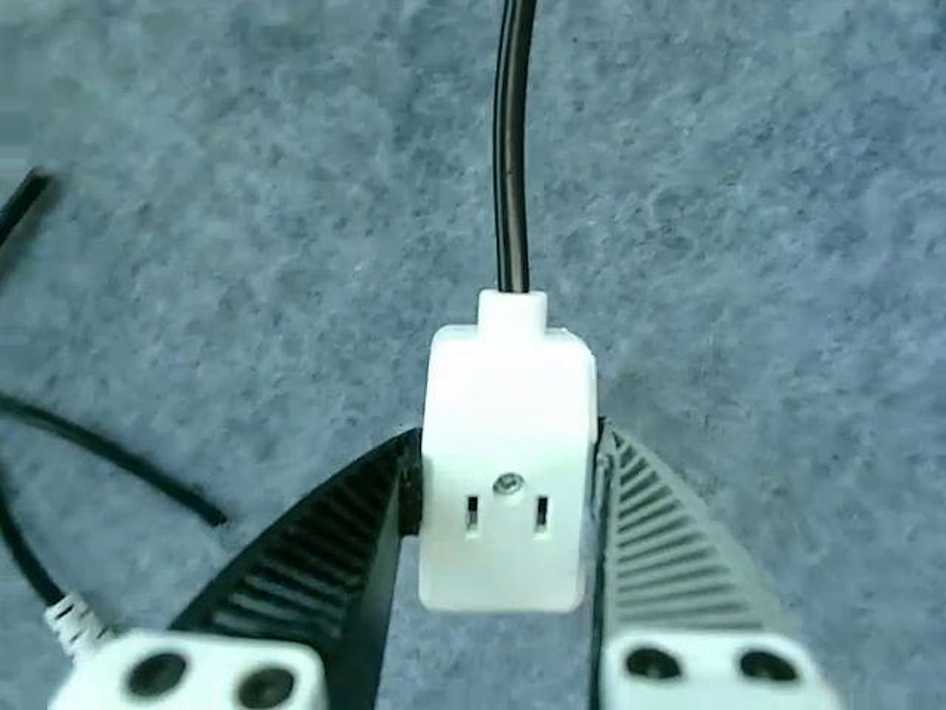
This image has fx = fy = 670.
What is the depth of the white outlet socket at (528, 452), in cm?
12.0
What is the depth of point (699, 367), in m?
0.156
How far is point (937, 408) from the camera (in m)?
0.155
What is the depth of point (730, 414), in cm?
15.9
